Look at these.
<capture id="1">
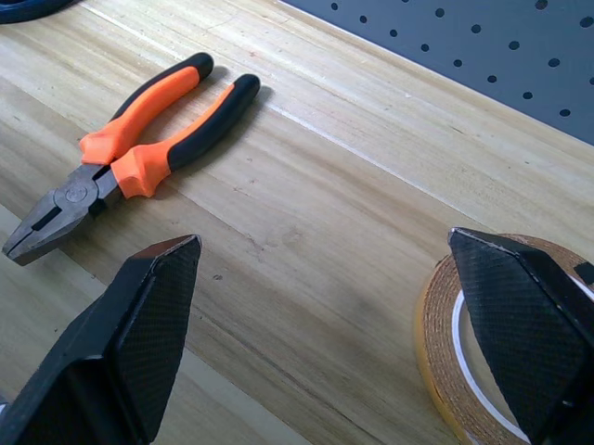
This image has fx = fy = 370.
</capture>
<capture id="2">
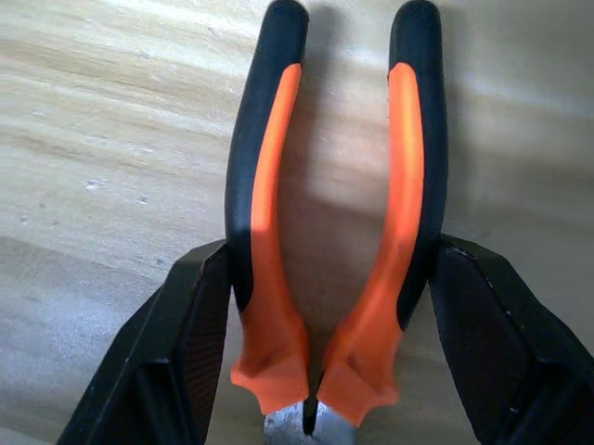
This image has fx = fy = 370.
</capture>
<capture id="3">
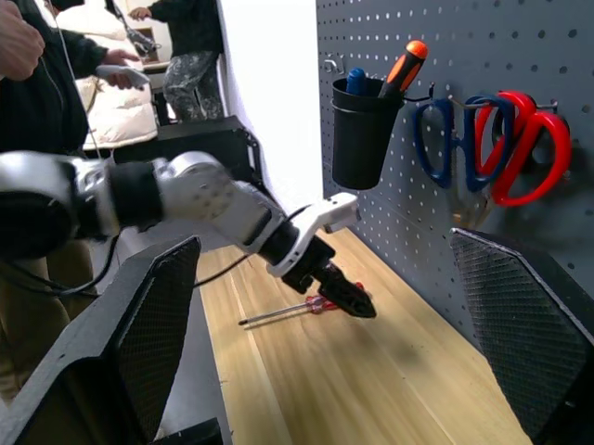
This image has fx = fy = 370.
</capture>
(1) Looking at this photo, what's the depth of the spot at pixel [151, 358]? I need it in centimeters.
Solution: 6.9 centimeters
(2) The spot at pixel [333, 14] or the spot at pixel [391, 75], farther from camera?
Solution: the spot at pixel [333, 14]
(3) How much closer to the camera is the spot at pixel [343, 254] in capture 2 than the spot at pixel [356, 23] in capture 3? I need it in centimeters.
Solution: 41.0 centimeters
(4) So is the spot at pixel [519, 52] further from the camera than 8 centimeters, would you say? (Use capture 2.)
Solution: yes
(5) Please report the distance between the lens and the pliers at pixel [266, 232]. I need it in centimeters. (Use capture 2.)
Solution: 8.9 centimeters
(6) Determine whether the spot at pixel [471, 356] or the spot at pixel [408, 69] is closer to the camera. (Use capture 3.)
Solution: the spot at pixel [408, 69]
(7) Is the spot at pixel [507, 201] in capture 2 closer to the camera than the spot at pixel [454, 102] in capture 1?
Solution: yes
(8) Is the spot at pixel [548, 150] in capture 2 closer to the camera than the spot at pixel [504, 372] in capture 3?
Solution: no
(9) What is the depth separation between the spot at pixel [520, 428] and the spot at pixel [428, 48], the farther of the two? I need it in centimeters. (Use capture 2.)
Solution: 3.1 centimeters
